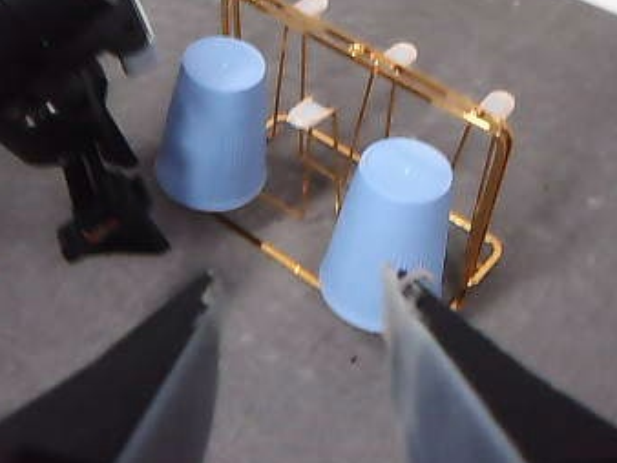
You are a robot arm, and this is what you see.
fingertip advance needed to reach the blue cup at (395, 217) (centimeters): 32.0
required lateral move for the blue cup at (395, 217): right
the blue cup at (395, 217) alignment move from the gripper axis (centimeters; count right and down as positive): [4.5, 14.5]
